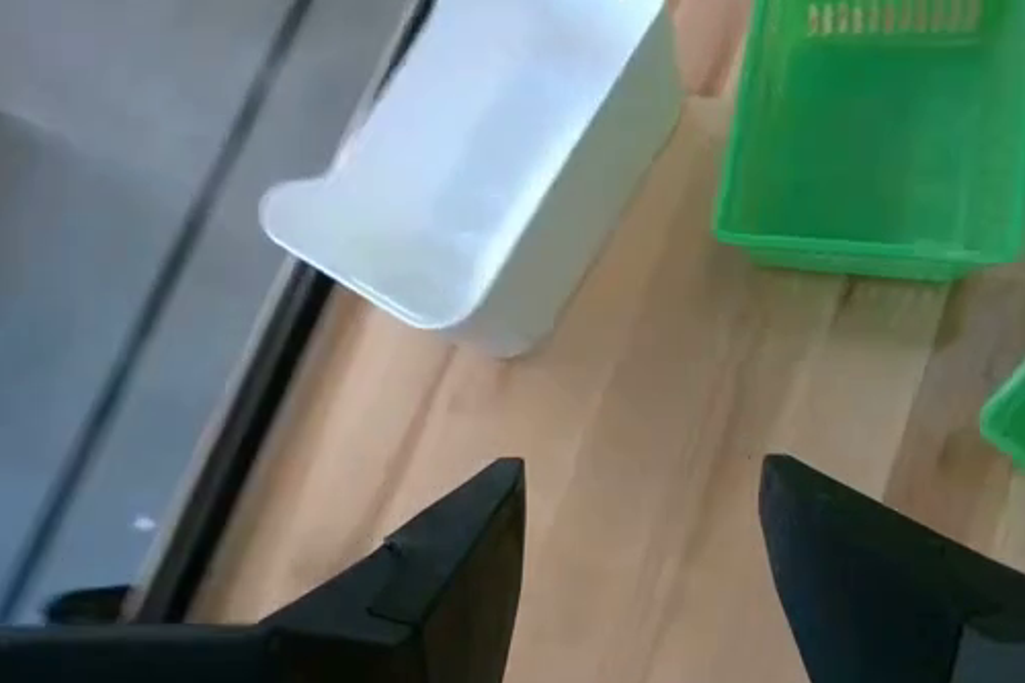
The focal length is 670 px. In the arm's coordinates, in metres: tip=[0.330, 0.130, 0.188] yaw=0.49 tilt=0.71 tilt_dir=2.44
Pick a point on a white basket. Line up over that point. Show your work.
White basket: pixel (456, 216)
Going straight down, the gripper lands at: (755, 547)
Gap right in the picture ≈ -0.156 m
Gap up in the picture ≈ 0.191 m
Picture right, in the arm's axes = (cos(yaw), sin(yaw)) = (cos(0.49), sin(0.49)) = (0.882, 0.471)
Picture up, in the arm's axes = (-sin(yaw), cos(yaw)) = (-0.471, 0.882)
Move = gap right × picture right + gap up × picture up = -0.156 × (0.882, 0.471) + 0.191 × (-0.471, 0.882) = (-0.228, 0.095) m
Target = tip + move = (0.330, 0.130) + (-0.228, 0.095) = (0.102, 0.225) m
Distance to move = √((-0.228)² + 0.095²) = 0.247 m
Already lined up (within 0.02 m)? 0.247 ≥ 0.02, so no
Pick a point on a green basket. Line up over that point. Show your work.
Green basket: pixel (884, 126)
Going straight down, the gripper lands at: (755, 547)
Gap right in the picture ≈ 0.077 m
Gap up in the picture ≈ 0.196 m
Picture right, in the arm's axes = (cos(yaw), sin(yaw)) = (cos(0.49), sin(0.49)) = (0.882, 0.471)
Picture up, in the arm's axes = (-sin(yaw), cos(yaw)) = (-0.471, 0.882)
Move = gap right × picture right + gap up × picture up = 0.077 × (0.882, 0.471) + 0.196 × (-0.471, 0.882) = (-0.024, 0.209) m
Target = tip + move = (0.330, 0.130) + (-0.024, 0.209) = (0.306, 0.339) m
Distance to move = √((-0.024)² + 0.209²) = 0.210 m
Already lined up (within 0.02 m)? 0.210 ≥ 0.02, so no
